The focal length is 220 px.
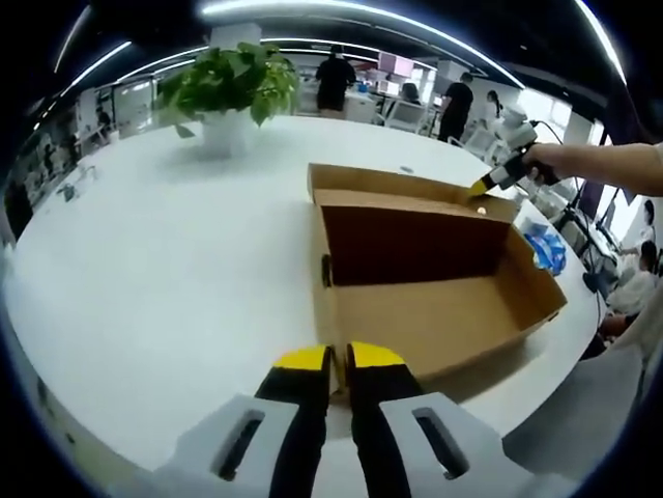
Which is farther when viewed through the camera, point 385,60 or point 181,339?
point 385,60

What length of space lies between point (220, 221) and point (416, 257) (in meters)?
0.278

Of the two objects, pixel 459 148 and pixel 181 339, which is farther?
pixel 459 148

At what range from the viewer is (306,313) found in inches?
8.38

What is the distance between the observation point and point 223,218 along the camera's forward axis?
299 mm

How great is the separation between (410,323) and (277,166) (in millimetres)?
413

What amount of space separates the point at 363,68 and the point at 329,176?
604.5 centimetres

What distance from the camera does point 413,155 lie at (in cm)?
68.8

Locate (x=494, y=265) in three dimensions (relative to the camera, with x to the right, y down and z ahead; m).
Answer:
(0.244, 0.028, 0.282)

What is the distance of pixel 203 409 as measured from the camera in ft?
0.395

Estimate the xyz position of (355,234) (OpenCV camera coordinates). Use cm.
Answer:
(1.6, -1.2, 21.4)

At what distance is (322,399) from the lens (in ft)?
0.213

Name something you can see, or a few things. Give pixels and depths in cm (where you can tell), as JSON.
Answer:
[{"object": "potted plant", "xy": [232, 83], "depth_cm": 31.2}, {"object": "blue soft packet", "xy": [546, 247]}, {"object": "open brown cardboard shoe box", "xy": [435, 311], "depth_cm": 22.3}, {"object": "white table", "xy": [167, 259], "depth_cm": 22.4}]

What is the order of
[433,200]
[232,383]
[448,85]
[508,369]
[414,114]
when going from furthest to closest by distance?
[448,85] > [414,114] > [433,200] > [508,369] > [232,383]

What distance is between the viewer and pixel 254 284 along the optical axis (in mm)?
227

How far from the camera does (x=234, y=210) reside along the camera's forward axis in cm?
31.7

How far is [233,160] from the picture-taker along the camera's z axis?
0.457 meters

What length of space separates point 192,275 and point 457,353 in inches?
12.13
